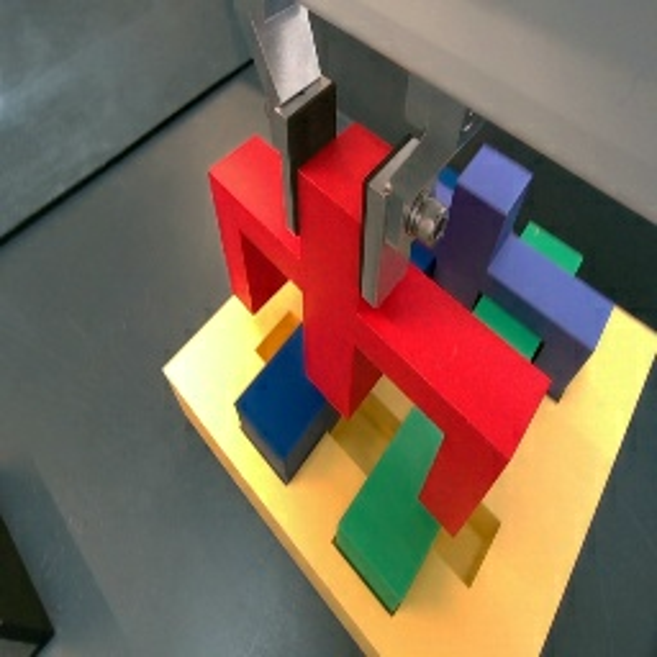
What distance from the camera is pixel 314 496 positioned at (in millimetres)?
220

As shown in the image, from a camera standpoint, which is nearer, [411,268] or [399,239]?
[399,239]

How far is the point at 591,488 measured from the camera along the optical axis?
21.9cm

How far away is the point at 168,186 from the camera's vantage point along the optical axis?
406 mm

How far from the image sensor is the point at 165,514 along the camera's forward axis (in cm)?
26.9

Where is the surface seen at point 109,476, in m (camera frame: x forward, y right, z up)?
(0.281, -0.150, -0.079)

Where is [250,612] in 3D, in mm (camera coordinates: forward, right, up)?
(244, -44, -131)

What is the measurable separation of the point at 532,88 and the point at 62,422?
33.7cm

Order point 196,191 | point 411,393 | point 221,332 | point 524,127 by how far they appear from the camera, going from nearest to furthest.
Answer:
point 524,127 → point 411,393 → point 221,332 → point 196,191

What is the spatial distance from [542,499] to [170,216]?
0.35 m

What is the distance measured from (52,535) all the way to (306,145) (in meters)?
0.26

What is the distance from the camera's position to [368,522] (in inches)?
7.36

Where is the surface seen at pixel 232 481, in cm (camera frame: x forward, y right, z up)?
(27.9, -6.2, -8.0)

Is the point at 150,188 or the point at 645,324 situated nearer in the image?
the point at 645,324

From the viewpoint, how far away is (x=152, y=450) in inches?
11.35

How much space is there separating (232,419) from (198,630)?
9.8cm

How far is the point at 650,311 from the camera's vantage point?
12.43 inches

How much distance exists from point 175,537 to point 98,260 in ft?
0.69

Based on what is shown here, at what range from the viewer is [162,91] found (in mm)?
442

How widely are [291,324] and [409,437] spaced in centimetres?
10.9

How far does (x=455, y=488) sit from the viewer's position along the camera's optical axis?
0.15 metres

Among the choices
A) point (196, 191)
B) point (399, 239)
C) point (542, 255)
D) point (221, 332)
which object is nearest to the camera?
point (399, 239)

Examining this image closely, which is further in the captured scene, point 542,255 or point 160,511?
point 160,511
